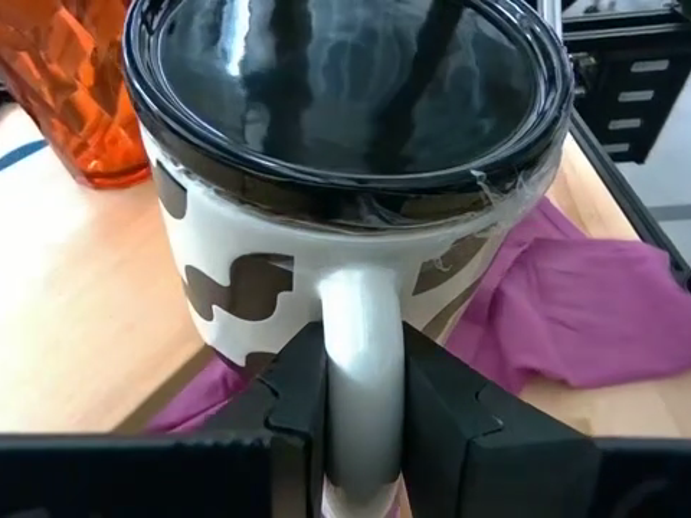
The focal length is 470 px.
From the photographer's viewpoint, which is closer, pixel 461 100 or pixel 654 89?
pixel 461 100

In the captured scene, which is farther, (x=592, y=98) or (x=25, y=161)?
(x=592, y=98)

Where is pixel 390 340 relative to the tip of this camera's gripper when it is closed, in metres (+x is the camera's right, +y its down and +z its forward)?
(0.003, -0.006, -0.027)

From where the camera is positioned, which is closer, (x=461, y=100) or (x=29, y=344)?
(x=461, y=100)

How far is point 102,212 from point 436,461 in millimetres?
213

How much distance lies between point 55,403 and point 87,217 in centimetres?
10.5

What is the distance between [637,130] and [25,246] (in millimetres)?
841

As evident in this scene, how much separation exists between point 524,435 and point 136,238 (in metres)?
0.194

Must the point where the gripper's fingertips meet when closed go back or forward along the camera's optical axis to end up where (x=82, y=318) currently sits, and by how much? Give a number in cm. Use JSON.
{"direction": "forward", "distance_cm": 6.6}

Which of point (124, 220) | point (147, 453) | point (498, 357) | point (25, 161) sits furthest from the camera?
point (498, 357)

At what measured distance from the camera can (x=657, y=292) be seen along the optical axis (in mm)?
350

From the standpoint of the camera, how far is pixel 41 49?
19.5cm

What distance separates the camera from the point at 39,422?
0.478ft

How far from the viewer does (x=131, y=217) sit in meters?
0.222

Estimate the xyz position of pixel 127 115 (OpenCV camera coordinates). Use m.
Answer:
(-0.109, -0.071, 0.226)

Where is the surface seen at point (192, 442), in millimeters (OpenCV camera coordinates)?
(-11, 14, 34)

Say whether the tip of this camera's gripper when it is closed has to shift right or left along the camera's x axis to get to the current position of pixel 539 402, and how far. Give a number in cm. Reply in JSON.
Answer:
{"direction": "right", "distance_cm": 12.0}

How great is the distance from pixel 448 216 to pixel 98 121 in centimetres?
20.1

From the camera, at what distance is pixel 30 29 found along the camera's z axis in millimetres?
188

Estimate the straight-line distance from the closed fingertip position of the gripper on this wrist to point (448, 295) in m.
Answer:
0.023

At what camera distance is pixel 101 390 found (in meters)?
0.153

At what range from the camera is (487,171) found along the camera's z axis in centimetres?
9.4

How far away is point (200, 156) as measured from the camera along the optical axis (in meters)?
0.089

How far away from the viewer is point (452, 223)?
94 millimetres

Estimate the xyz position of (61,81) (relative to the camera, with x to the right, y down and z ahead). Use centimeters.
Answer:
(-13.0, -8.1, 20.6)

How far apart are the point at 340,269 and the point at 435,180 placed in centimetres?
2.5

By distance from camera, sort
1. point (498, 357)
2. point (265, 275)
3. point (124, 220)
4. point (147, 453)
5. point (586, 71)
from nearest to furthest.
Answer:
point (147, 453), point (265, 275), point (124, 220), point (498, 357), point (586, 71)
